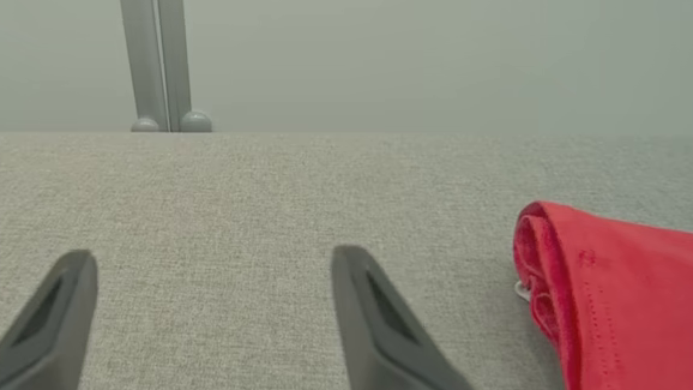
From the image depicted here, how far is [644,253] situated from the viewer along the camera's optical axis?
0.260 metres

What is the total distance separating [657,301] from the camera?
0.243m

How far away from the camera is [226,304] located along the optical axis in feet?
0.847

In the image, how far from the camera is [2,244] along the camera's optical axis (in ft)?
0.909

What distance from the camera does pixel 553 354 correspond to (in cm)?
25.8

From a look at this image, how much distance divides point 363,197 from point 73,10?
1.655 feet

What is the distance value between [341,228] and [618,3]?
1.773 ft

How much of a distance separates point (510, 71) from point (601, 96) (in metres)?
0.110

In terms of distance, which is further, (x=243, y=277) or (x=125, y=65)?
(x=125, y=65)

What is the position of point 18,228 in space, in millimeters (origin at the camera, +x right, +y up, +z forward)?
(-176, -18, 292)

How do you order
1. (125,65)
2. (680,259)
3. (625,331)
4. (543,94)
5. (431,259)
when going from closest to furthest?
1. (625,331)
2. (680,259)
3. (431,259)
4. (125,65)
5. (543,94)

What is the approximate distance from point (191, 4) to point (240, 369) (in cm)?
55.8

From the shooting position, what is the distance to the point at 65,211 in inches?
12.15

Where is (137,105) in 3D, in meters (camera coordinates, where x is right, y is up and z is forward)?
(-0.265, 0.118, 0.731)

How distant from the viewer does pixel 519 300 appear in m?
0.284

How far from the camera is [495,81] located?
2.484 ft

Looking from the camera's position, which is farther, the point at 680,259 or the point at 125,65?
the point at 125,65

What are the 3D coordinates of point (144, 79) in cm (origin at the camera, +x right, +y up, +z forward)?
(-24.9, 14.7, 71.6)

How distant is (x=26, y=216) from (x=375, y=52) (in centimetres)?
50.7

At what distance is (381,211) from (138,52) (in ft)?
1.595

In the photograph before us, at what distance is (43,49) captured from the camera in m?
0.678

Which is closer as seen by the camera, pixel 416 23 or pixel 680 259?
pixel 680 259

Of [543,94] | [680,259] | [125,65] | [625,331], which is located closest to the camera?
[625,331]
